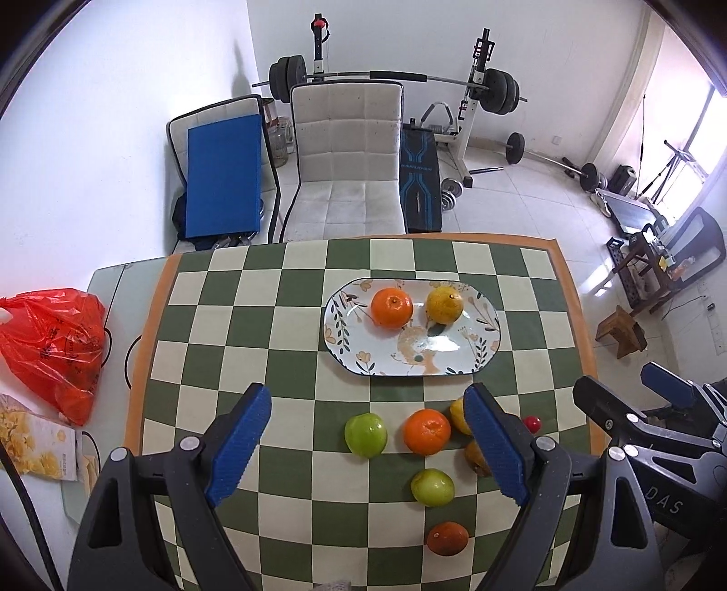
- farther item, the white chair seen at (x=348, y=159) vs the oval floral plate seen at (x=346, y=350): The white chair.
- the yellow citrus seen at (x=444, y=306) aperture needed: 2.2 inches.
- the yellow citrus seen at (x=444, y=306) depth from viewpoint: 15.4 inches.
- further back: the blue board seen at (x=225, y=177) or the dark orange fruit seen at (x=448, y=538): The blue board.
